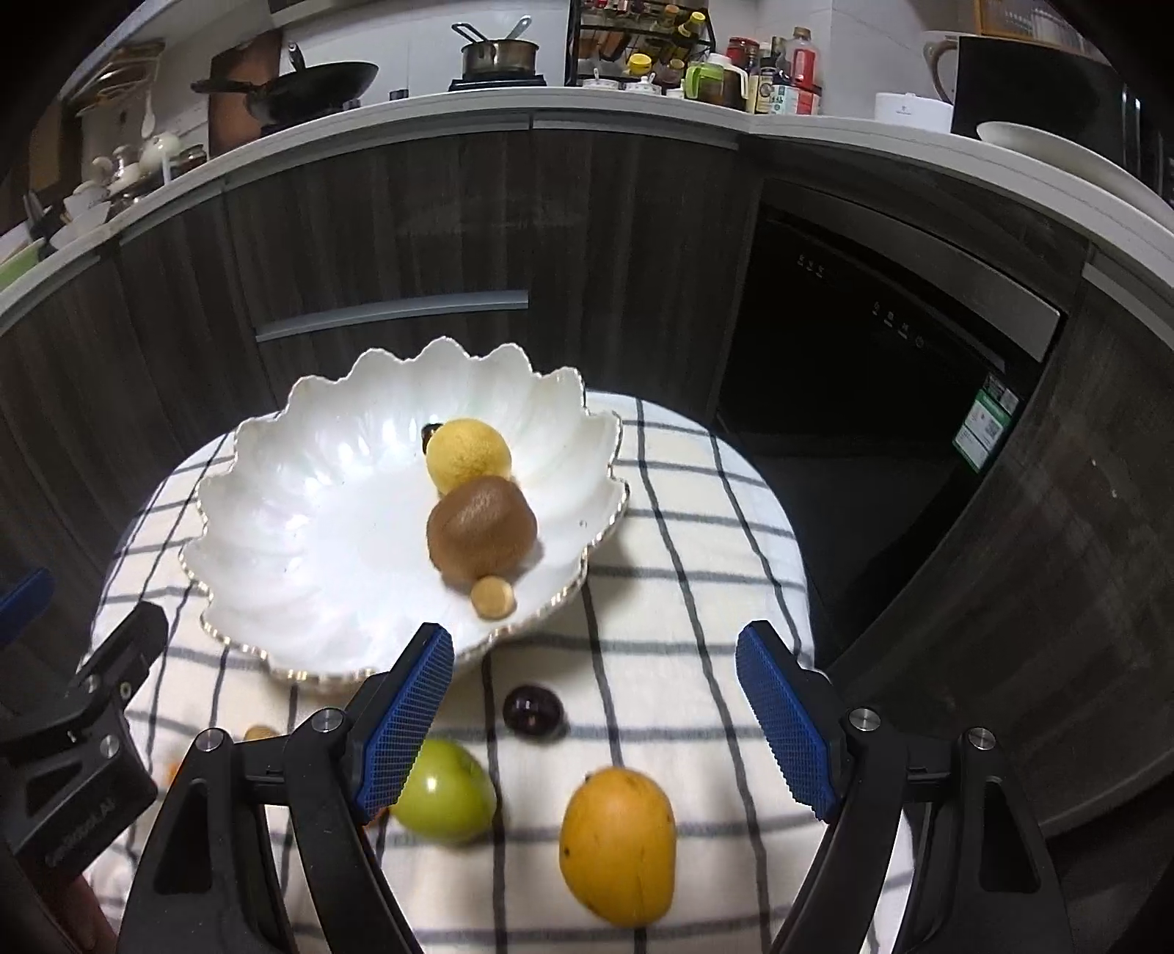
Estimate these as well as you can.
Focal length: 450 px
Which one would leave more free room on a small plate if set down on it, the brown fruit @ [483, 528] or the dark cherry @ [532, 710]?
the dark cherry

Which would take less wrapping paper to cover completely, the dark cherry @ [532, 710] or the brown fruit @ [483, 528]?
the dark cherry

